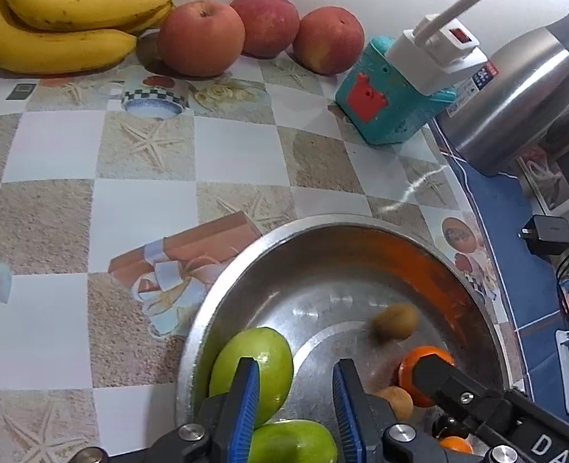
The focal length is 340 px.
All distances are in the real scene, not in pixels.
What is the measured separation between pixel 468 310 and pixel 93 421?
252mm

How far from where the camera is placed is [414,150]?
343 mm

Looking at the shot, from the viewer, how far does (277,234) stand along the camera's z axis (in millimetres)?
180

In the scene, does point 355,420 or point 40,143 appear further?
point 40,143

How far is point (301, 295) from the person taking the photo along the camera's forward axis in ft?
0.662

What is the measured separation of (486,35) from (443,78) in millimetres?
354

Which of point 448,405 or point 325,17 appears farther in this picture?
point 325,17

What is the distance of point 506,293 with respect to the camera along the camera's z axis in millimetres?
302

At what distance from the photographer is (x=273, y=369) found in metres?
0.143

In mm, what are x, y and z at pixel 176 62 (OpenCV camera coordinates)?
(-85, -137, 242)

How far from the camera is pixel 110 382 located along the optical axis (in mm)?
140

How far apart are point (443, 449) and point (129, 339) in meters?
0.149

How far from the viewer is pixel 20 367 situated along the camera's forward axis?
123mm

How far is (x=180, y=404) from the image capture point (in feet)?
0.398

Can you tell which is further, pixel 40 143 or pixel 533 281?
pixel 533 281

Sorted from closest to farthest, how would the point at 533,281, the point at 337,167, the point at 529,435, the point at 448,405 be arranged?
the point at 529,435
the point at 448,405
the point at 337,167
the point at 533,281

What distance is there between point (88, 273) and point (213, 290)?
0.073m

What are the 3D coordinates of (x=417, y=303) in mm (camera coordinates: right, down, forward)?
(98, 51, 233)

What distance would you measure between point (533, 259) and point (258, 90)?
1.293 feet

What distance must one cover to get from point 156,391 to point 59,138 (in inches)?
6.78

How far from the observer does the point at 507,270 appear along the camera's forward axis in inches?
12.66

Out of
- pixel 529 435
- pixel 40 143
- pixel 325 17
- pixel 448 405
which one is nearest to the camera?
pixel 529 435

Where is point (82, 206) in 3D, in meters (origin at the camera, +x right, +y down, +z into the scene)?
(-0.118, -0.018, 0.176)
